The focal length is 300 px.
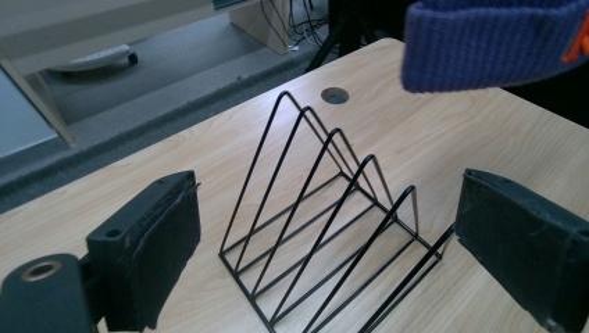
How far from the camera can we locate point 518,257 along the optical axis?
7.3cm

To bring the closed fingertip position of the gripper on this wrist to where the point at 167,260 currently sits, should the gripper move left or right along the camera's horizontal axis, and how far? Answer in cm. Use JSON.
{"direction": "left", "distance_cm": 4.1}

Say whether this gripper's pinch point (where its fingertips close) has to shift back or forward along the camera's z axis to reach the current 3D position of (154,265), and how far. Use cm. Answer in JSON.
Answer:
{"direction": "back", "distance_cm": 4.4}

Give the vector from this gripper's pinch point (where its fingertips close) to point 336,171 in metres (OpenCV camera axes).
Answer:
(0.048, -0.001, 0.301)

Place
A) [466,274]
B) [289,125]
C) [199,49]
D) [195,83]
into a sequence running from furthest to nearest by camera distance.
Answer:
1. [199,49]
2. [195,83]
3. [289,125]
4. [466,274]

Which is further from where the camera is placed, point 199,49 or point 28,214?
point 199,49

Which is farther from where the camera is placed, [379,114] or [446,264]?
[379,114]

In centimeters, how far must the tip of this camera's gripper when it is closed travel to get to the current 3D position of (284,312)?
23.0

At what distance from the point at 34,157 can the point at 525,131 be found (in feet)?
5.192

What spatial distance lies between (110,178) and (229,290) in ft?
0.776

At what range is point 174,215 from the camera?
0.077 m

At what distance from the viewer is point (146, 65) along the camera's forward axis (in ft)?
5.480

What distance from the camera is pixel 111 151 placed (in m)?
1.253

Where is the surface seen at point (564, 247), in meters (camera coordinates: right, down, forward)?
(0.055, 0.016, 0.061)

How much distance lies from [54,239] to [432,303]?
425mm

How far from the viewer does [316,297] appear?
1.008ft

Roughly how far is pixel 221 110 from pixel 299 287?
123.1cm

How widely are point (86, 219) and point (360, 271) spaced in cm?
33.1

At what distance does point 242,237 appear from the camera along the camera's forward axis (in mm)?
348

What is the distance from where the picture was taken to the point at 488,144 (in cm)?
44.9

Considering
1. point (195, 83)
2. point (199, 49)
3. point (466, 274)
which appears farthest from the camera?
point (199, 49)

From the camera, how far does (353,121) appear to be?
0.482 metres

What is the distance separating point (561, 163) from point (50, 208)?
692 mm

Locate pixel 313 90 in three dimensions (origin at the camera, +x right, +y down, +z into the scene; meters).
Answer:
(0.033, -0.135, 0.535)

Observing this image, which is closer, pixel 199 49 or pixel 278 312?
pixel 278 312

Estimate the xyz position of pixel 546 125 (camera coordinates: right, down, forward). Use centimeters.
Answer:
(40.3, -6.6, 47.8)

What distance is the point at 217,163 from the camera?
1.398 feet
